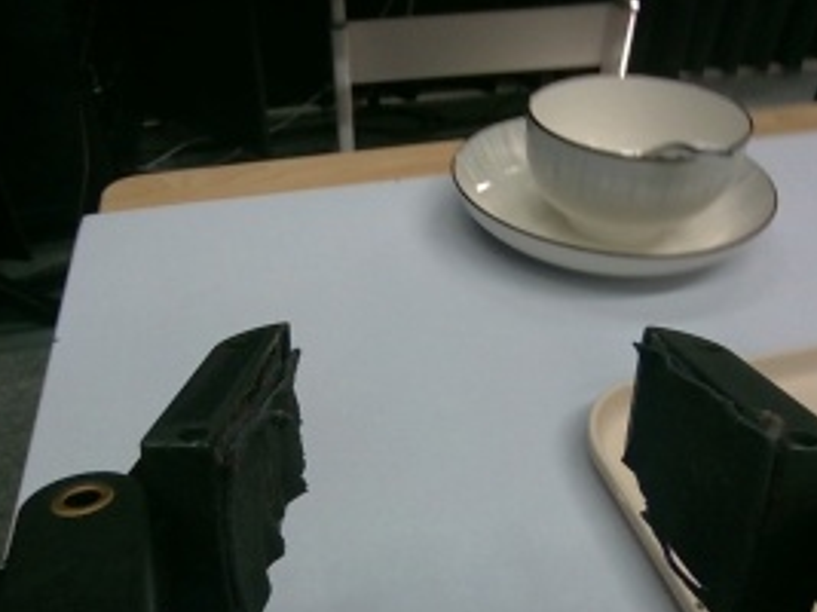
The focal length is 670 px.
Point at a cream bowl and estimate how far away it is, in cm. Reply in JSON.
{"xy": [634, 139], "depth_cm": 39.3}
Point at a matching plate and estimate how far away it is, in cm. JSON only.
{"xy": [745, 221], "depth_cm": 35.4}
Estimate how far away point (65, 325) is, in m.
0.328
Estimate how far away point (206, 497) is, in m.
0.072
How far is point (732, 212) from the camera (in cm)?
36.7
